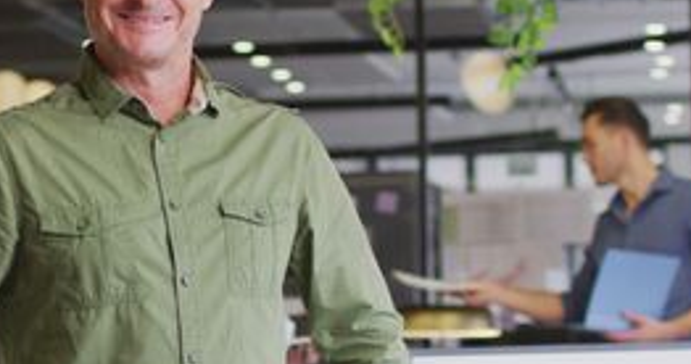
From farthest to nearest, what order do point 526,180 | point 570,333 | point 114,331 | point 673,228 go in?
point 526,180 → point 673,228 → point 570,333 → point 114,331

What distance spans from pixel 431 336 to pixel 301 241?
4459 millimetres

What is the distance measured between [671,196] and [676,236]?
122 mm

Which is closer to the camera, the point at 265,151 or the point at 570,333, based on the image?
the point at 265,151

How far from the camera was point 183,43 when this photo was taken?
2.60 m

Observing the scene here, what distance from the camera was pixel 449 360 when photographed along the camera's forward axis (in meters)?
3.59

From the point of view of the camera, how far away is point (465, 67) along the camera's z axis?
1067 cm

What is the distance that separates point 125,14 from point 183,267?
0.30 metres

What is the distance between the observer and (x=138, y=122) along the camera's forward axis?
2631 mm

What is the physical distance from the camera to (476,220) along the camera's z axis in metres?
10.6

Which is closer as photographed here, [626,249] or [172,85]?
[172,85]

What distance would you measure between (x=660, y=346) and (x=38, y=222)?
136 centimetres

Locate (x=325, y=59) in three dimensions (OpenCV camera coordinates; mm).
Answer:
(-96, -588, 10669)

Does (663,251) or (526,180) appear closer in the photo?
(663,251)

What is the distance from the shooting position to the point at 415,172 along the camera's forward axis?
10.6 m

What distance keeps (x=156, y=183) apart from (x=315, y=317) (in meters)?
0.29

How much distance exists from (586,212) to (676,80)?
2.42ft

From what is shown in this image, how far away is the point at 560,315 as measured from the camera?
8100 millimetres

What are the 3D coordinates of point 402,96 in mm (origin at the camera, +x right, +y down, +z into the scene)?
(270, -410, 10659)

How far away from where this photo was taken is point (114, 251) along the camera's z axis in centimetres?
256

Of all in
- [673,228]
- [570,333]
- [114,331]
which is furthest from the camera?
[673,228]

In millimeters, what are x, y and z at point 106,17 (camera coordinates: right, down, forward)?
(-277, -191, 2562)

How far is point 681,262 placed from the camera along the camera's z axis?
686 cm
